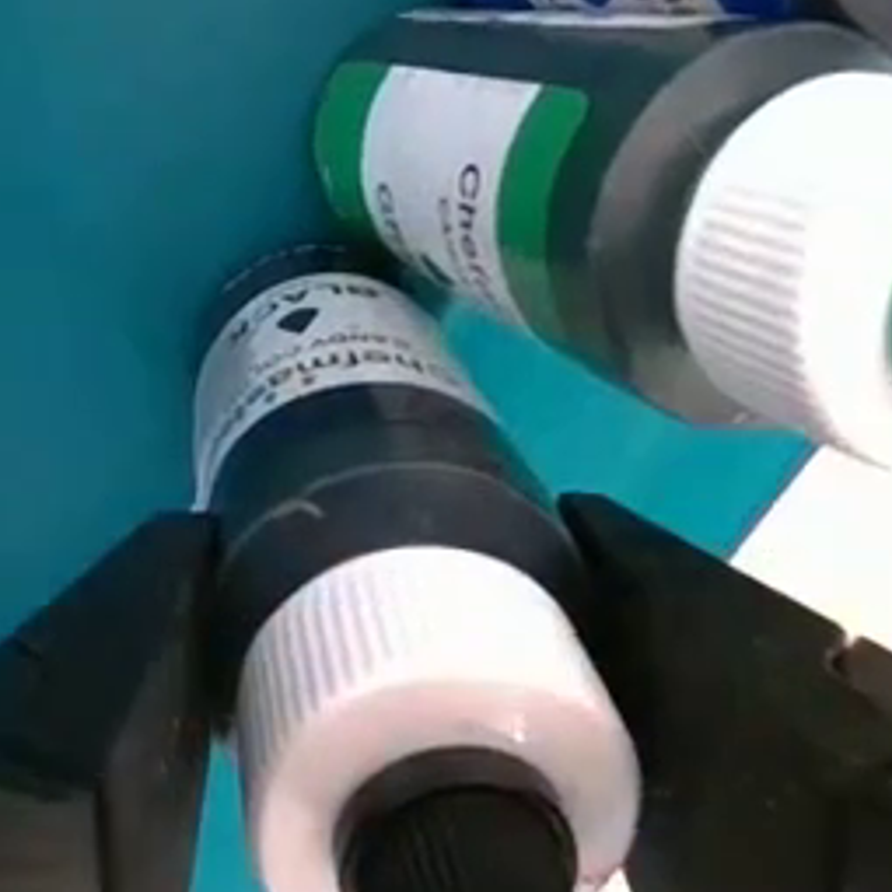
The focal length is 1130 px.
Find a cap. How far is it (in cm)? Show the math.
Location: (418, 655)
Opposite edges: (245, 798), (598, 686)
Span in the image = √((598 - 245)² + (798 - 686)²) = 370 px
Physical span ≈ 2.4 cm
Depth = focal length · physical span / span in the image = 1130 · 2.4 / 370 = 7.3 cm
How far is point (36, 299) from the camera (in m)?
0.137
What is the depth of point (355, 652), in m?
0.072
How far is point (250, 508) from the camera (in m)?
0.089
